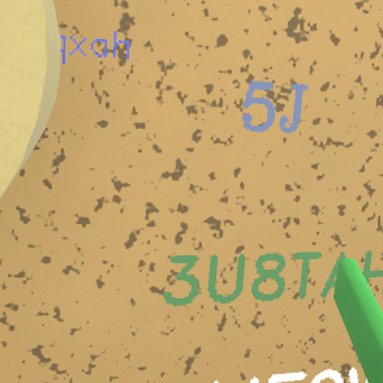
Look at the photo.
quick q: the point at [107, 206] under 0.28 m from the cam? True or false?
true
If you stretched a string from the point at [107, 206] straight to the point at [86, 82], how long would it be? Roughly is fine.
4 cm
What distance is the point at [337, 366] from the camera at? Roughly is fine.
17 cm
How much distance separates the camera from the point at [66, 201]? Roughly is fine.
13 cm
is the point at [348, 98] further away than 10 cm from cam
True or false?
true
